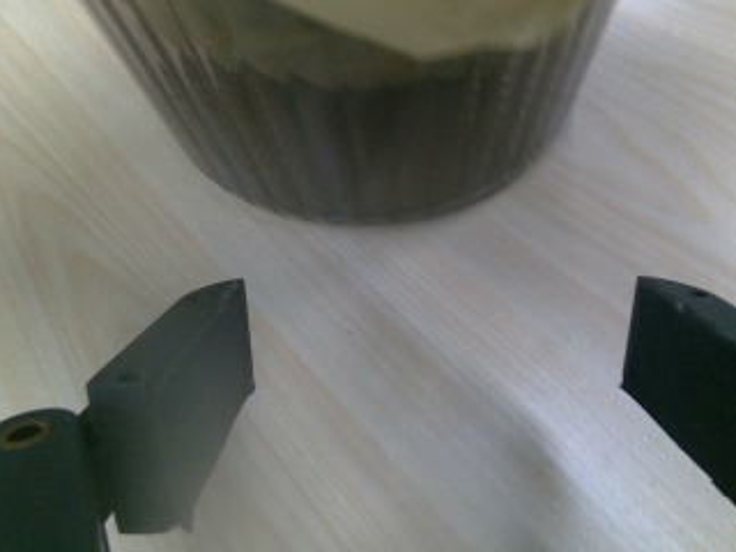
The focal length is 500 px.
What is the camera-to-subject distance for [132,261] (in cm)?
18.1

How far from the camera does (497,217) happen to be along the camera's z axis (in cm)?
17.4

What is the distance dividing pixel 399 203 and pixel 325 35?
62 mm

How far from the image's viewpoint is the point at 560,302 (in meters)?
0.156

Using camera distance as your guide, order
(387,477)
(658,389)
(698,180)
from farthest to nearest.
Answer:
(698,180) > (387,477) > (658,389)

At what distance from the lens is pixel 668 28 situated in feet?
0.700

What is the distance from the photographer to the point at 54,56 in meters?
0.247

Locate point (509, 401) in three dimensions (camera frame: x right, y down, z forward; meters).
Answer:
(0.041, 0.036, 0.143)

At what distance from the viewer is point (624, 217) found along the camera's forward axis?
0.555 ft

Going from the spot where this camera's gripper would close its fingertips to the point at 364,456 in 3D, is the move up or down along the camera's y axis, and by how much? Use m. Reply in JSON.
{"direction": "down", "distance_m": 0.044}

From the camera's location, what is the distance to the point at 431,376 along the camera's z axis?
0.149 meters

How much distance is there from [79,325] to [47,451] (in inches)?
5.00

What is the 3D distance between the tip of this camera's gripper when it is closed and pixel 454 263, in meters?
0.058

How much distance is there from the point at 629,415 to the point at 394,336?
0.071 m

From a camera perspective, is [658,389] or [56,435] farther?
[658,389]

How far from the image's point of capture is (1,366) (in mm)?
167

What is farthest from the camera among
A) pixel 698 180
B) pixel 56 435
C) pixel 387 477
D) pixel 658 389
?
pixel 698 180

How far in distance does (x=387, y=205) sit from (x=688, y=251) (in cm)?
10.1

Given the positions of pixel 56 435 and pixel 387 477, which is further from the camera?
pixel 387 477

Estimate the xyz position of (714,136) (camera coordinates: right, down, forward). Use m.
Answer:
(0.131, -0.053, 0.182)

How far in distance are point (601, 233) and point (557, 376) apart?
0.179 feet

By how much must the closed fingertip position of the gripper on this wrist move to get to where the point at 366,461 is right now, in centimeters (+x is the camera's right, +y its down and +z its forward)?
(-1.5, 4.5, 2.8)

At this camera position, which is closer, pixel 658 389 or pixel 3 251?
pixel 658 389

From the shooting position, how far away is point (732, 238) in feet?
0.528

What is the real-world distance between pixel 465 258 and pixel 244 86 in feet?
0.283

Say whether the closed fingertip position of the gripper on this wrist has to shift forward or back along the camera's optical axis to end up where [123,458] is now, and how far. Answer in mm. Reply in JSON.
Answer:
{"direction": "back", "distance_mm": 46}

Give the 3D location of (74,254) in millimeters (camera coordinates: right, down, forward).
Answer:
(-106, -8, 185)
